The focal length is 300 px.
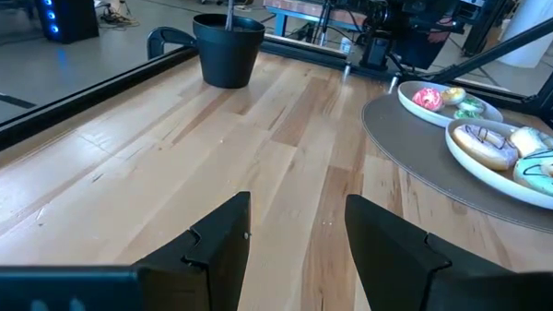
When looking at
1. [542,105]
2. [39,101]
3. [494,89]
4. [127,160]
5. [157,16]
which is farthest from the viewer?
[157,16]

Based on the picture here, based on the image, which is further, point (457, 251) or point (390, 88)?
point (390, 88)

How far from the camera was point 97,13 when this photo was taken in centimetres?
370.8

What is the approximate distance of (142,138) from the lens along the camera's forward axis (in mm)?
370

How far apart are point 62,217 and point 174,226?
0.312ft

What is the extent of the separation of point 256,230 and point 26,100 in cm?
257.9

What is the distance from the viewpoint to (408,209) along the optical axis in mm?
329

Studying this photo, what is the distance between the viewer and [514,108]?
68.3cm

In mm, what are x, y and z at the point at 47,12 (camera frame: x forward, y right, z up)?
(3028, -2334, 1456)

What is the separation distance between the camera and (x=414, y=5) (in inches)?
19.27

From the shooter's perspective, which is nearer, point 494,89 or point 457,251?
point 457,251

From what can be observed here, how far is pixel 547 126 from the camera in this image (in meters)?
0.62

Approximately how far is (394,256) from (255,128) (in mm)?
367

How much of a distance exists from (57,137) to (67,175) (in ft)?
0.26

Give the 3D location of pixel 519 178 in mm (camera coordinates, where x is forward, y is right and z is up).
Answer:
(362, 299, -28)

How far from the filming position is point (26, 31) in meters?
3.27

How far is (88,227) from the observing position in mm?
251

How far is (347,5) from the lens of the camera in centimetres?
77.9

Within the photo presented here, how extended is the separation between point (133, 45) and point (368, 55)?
341.5 cm

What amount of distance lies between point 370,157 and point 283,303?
249mm

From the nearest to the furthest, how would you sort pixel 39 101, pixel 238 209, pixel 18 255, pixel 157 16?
pixel 238 209, pixel 18 255, pixel 39 101, pixel 157 16

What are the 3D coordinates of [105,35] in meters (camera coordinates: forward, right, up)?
(3.546, -2.040, 1.430)

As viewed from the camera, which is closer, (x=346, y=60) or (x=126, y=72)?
(x=126, y=72)
